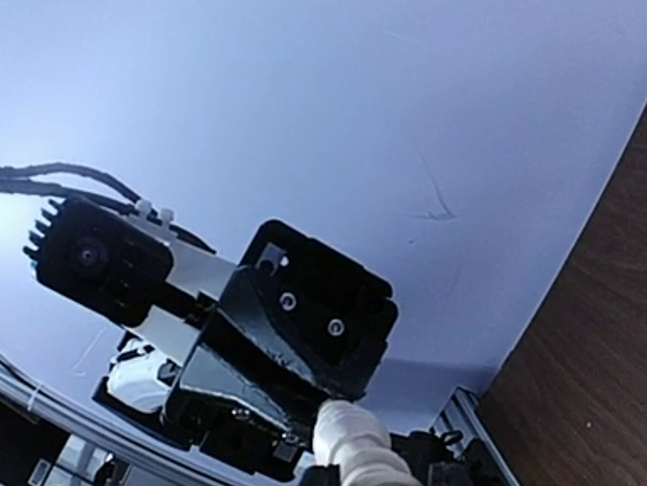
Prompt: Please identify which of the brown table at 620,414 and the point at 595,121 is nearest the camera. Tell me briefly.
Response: the brown table at 620,414

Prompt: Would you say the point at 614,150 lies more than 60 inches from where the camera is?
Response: Nope

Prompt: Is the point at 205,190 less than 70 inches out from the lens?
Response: Yep

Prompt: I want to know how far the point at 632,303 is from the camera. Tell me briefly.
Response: Looks like 20.4 inches.

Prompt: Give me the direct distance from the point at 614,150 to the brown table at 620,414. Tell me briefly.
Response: Approximately 15.2 inches.

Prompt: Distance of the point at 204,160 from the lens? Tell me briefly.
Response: Depth: 26.8 inches.

